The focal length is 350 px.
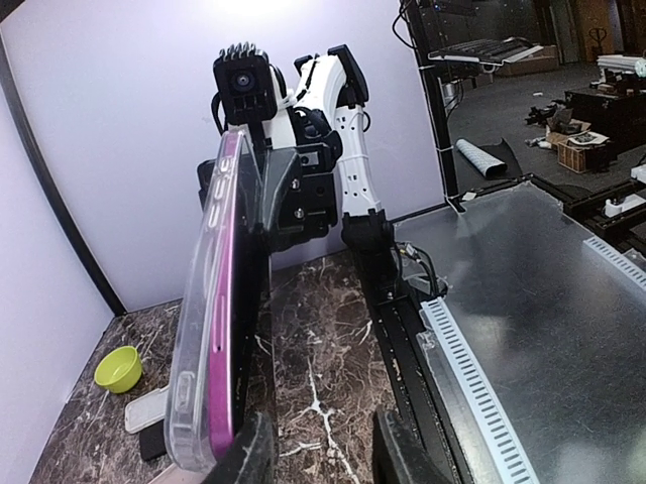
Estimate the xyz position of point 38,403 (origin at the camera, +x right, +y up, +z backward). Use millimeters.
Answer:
(-613, -357, -541)

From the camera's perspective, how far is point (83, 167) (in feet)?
2.495

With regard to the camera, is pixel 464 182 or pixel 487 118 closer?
pixel 464 182

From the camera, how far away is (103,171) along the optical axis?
77.1cm

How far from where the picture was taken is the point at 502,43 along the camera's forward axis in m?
0.684

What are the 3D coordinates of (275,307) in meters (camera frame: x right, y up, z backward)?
(-0.082, -0.133, -0.711)

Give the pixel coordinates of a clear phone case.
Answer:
[195,343]

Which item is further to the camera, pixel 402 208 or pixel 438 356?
pixel 402 208

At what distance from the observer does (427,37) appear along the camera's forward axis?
2.117 feet

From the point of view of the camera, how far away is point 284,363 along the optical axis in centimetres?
55.7

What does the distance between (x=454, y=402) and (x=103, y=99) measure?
0.937m

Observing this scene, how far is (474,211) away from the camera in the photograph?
2.574 ft

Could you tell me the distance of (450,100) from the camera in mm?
721

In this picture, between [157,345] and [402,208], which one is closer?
[157,345]

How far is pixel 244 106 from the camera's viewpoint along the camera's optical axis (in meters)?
0.217

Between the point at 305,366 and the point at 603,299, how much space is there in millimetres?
507

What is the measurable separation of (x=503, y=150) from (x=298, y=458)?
344.0cm

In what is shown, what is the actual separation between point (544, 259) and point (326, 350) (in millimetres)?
438
